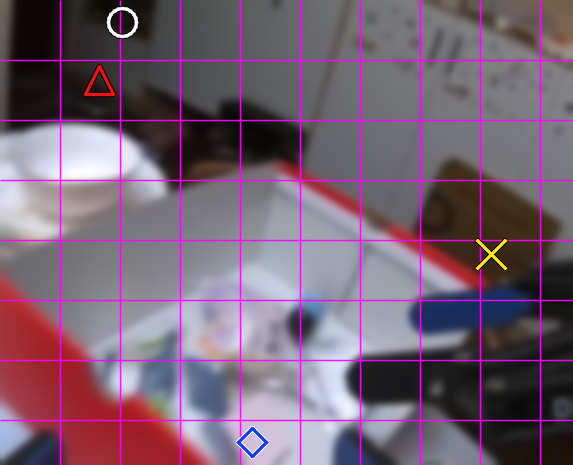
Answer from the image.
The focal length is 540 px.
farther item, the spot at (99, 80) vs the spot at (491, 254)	spot at (99, 80)
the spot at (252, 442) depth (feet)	1.1
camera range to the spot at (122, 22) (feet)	8.7
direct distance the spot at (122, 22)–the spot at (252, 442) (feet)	9.1
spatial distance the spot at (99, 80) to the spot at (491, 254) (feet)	7.4
